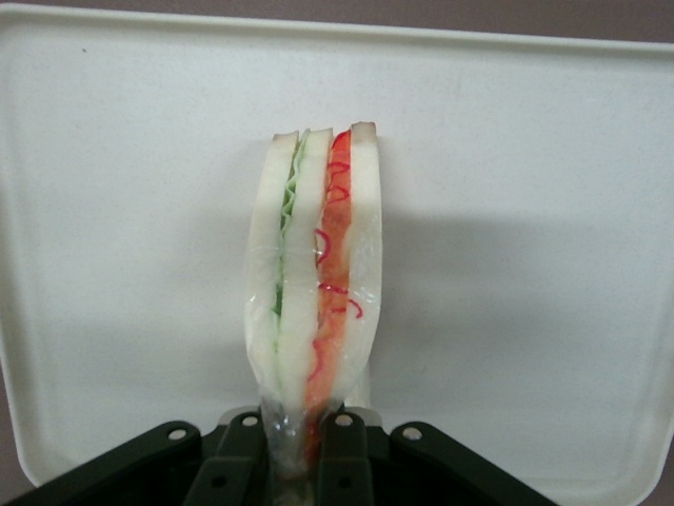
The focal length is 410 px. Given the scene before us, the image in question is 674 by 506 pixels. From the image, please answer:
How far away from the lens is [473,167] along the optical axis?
0.206 metres

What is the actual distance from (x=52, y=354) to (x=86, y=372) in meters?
0.021

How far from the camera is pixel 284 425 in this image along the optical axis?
12.3 centimetres

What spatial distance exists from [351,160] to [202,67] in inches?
3.51

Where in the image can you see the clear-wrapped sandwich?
[317, 273]

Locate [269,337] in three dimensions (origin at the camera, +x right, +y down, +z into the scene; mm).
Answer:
(-23, 26, 135)

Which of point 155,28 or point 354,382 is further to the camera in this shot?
point 155,28

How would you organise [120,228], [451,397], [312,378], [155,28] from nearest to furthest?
[312,378], [155,28], [120,228], [451,397]

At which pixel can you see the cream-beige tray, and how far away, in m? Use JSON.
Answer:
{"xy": [528, 212], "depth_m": 0.212}

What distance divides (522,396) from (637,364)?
0.068m

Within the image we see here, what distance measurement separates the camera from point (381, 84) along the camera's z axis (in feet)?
0.642

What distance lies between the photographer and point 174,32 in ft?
0.619

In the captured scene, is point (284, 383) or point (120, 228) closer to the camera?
point (284, 383)

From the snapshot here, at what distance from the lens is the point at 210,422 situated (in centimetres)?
24.2

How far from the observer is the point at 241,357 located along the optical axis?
0.232 m

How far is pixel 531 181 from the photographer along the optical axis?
0.208 meters

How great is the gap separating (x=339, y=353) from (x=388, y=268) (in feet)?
0.305

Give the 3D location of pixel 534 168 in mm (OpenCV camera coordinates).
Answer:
(99, -46, 206)

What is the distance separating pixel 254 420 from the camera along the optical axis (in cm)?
11.8
